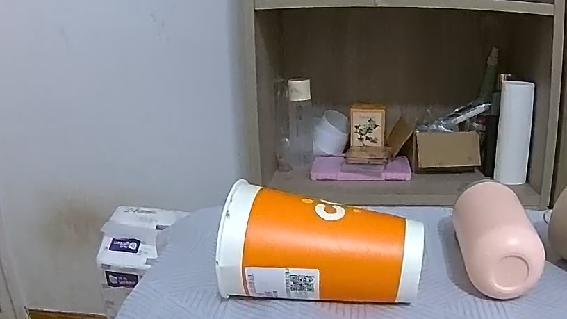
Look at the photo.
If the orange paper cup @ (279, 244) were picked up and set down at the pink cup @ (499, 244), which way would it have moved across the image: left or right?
Right
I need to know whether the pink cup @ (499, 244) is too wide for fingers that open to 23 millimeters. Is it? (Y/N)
Y
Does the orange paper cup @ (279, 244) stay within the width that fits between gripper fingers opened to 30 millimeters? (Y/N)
N
